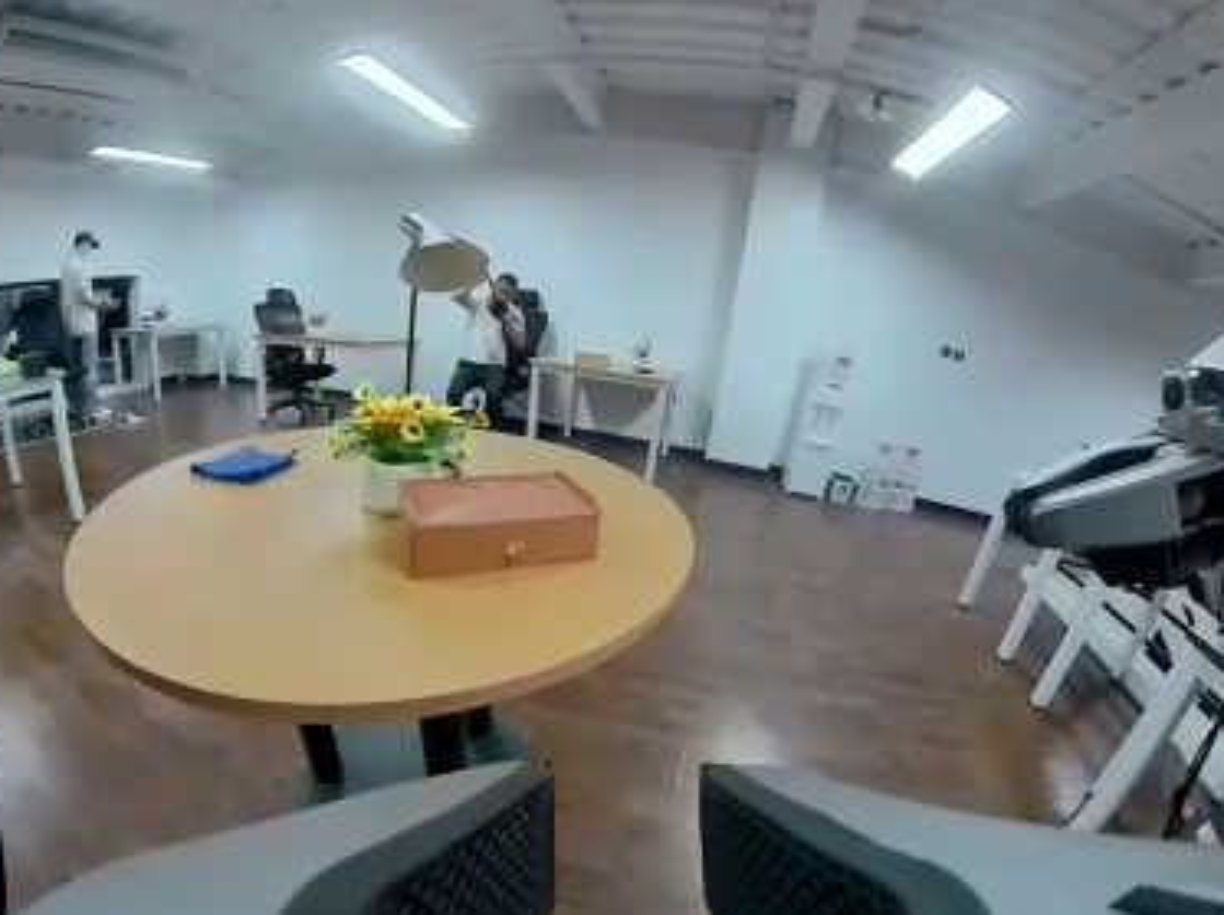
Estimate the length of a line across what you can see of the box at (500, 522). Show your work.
Actual size ≈ 22.7 cm
Endpoints: (406, 531), (598, 513)
Size in the image = √((598 - 406)² + (531 - 513)²) = 193 px
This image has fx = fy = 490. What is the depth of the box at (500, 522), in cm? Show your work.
Depth = focal length · actual size / size in the image = 490 · 22.7 / 193 = 57.6 cm
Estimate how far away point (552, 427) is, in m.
3.998
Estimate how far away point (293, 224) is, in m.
3.669
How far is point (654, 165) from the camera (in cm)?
327.7
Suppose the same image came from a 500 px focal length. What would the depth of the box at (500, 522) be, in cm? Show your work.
Depth = focal length · actual size / size in the image = 500 · 22.7 / 193 = 58.8 cm
